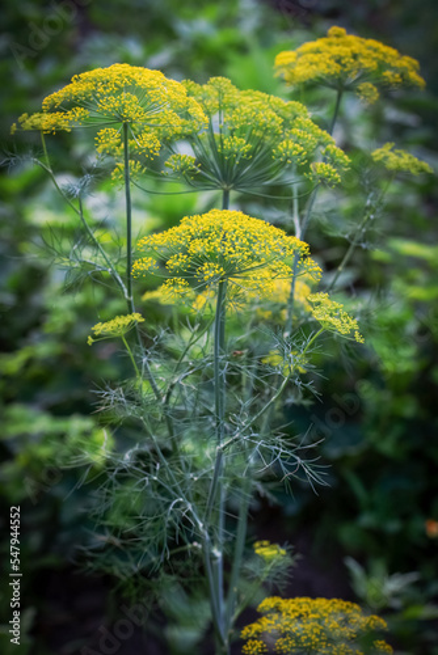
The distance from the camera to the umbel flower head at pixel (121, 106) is 27 inches.
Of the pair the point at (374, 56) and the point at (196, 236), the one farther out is the point at (374, 56).
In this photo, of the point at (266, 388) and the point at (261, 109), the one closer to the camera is the point at (261, 109).
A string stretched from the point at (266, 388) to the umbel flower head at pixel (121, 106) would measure 14 inches.
